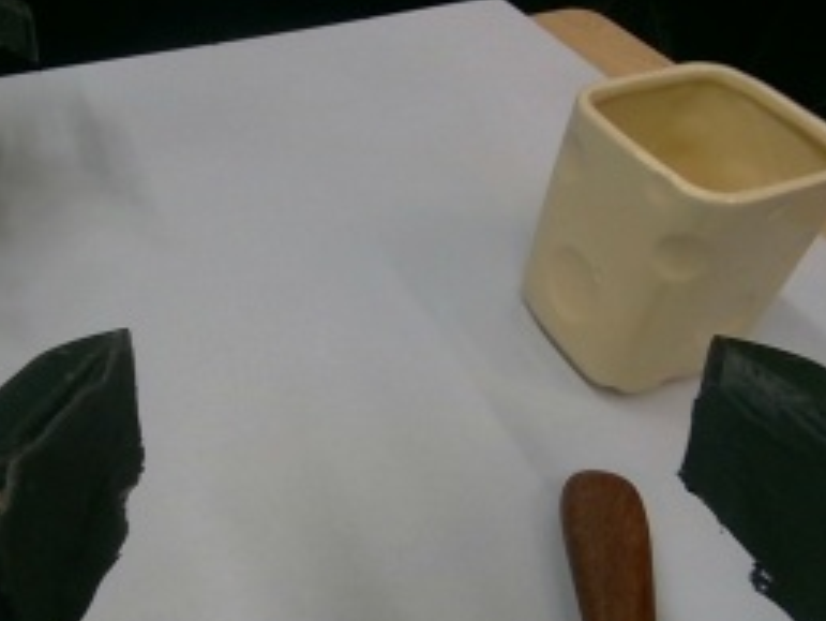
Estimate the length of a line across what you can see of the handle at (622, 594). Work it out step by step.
Real span: about 2.4 cm
Edges: (578, 600), (652, 591)
Span in the image = sqrt((652 - 578)^2 + (600 - 591)^2) = 75 px
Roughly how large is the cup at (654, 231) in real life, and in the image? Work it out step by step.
Real span: about 13.2 cm
Edges: (573, 358), (755, 77)
Span in the image = sqrt((755 - 573)^2 + (358 - 77)^2) = 335 px
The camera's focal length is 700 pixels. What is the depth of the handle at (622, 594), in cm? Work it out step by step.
Distance = focal length * real span / span in the image = 700 * 2.4 / 75 = 22.4 cm
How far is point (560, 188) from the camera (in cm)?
28.2
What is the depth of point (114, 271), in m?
0.352
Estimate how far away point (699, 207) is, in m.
0.226
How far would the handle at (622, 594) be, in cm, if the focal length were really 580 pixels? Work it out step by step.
Distance = focal length * real span / span in the image = 580 * 2.4 / 75 = 18.6 cm
